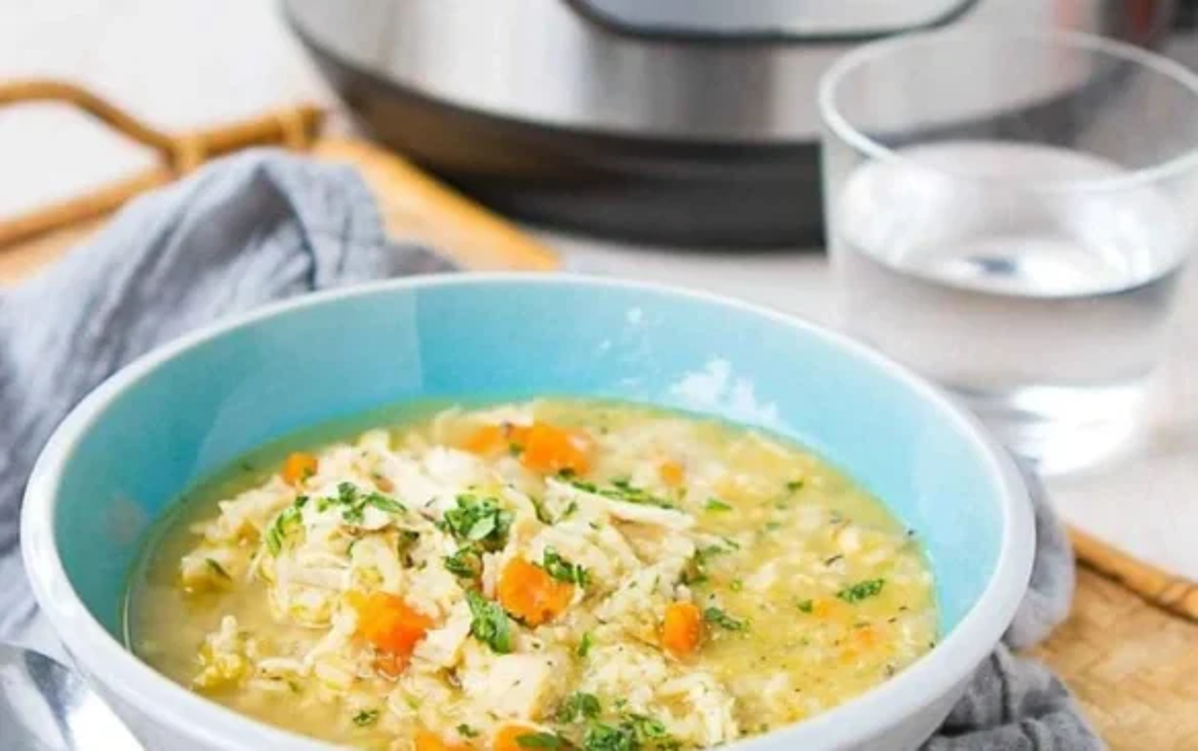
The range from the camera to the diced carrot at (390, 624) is 512 mm.
